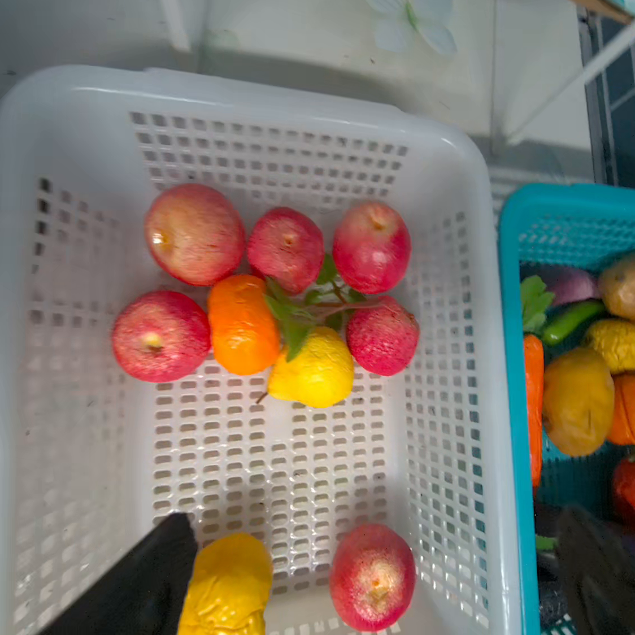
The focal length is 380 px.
If this photo were flipped upside down, would the lone apple appear below the lemon? no
Printed on a clear overhead transparency and flipped over, which side of the yellow fruit at (x=228, y=586) would the lone apple show up on, left or right? left
In the camera image, which way does the gripper travel when it goes straight from the yellow fruit at (x=228, y=586) over to the lone apple: right or left? right
Would turning the camera right swing it away from or toward the teal basket at (x=628, y=198)? toward
